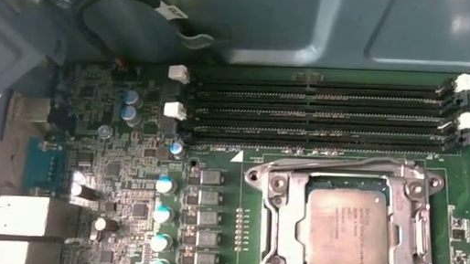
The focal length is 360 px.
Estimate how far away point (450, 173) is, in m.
0.190
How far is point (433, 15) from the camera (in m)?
0.157
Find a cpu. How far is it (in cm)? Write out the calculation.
Pixel: (347, 227)
Opposite edges: (297, 234), (388, 234)
Apparent size = 388 - 297 = 91 px
True size ≈ 4.4 cm
Distance from the camera = focal length × true size / apparent size = 360 × 4.4 / 91 = 17.4 cm
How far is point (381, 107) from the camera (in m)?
0.194
